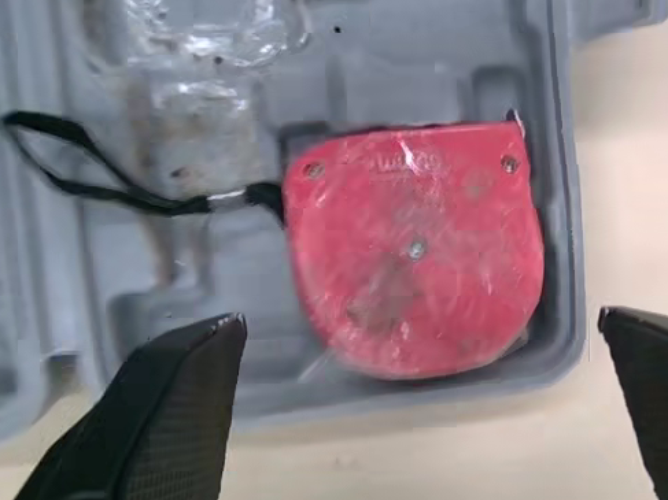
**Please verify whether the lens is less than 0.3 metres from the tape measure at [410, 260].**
Yes

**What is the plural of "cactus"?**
The plural of "cactus" is "cacti" or "cactuses".

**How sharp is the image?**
Somewhat blurry

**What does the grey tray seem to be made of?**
It seems to be made of molded plastic.

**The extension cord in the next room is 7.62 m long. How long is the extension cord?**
7.62 m

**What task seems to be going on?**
Picking up or placing a tool

